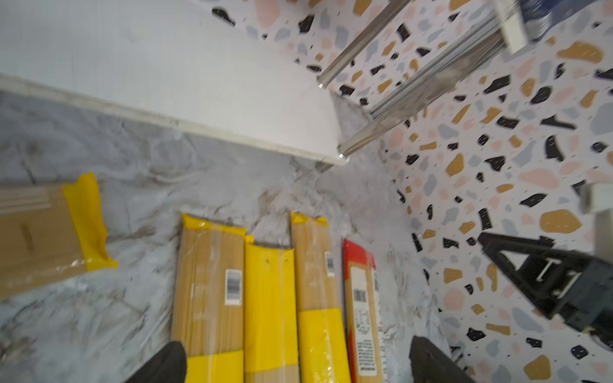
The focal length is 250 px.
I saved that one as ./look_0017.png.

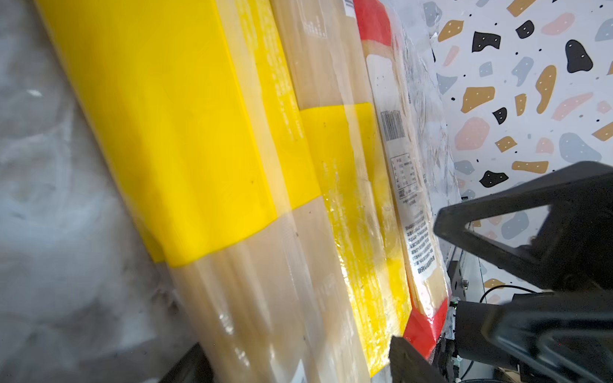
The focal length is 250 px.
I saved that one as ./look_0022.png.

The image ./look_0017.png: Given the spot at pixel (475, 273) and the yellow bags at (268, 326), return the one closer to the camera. yellow bags at (268, 326)
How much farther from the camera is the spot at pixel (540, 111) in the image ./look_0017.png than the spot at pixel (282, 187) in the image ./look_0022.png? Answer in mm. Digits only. 526
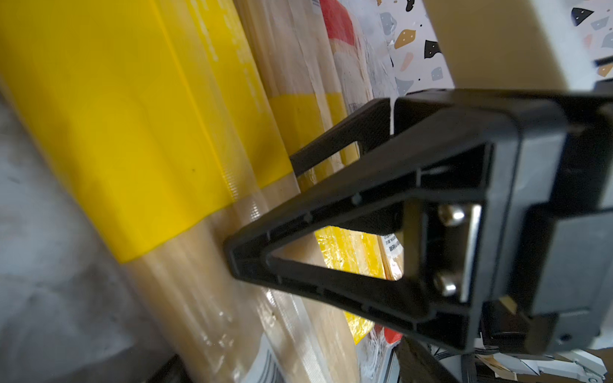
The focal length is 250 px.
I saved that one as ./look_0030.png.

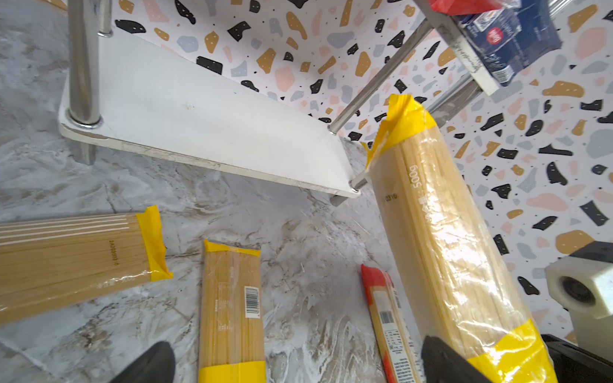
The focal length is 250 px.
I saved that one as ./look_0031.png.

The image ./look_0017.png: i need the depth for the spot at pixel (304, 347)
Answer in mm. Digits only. 333
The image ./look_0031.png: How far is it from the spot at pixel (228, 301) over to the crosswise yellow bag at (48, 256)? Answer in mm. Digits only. 178
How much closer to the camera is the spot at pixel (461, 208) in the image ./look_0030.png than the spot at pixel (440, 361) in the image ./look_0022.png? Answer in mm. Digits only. 205
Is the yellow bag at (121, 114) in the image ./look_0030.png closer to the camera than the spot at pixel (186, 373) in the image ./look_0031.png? Yes.
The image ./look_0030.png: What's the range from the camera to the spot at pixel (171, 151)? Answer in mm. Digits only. 79
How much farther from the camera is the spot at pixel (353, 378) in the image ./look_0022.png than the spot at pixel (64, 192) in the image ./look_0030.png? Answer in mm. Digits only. 42
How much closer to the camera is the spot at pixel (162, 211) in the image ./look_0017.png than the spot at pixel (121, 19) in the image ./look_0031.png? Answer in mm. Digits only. 176
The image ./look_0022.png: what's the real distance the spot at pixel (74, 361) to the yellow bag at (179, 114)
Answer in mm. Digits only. 72
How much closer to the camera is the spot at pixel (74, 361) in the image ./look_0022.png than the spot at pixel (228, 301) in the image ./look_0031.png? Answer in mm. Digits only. 234
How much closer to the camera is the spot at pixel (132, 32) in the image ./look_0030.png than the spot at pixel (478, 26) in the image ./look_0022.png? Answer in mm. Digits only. 388
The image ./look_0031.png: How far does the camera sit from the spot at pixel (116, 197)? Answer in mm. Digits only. 309
